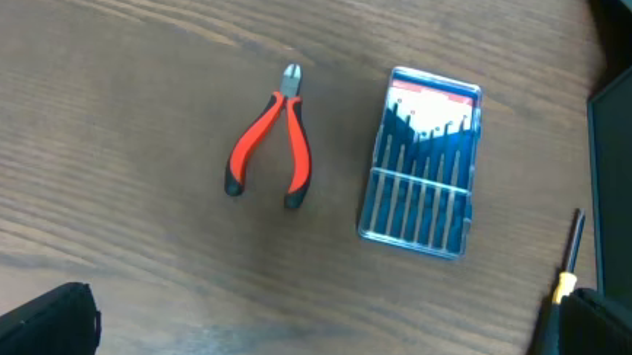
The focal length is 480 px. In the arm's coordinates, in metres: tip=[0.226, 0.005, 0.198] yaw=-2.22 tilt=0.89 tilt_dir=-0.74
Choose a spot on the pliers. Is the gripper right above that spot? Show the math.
Pliers: at (283, 98)
Where the gripper would land: (286, 343)
Offset right in the image: about -0.010 m
Offset up in the image: about 0.163 m
Image right, in the arm's axes = (cos(yaw), sin(yaw)) = (cos(-2.22), sin(-2.22)) = (-0.605, -0.797)
Image up, in the arm's axes = (-sin(yaw), cos(yaw)) = (0.797, -0.605)
Move = offset right * image right + offset up * image up = -0.010 * (-0.605, -0.797) + 0.163 * (0.797, -0.605) = (0.136, -0.091) m
Target = tip + move = (0.226, 0.005) + (0.136, -0.091) = (0.362, -0.086) m
Distance to move = sqrt(0.136^2 + (-0.091)^2) = 0.164 m
Lined up (within 0.02 m)? 0.164 >= 0.02, so no
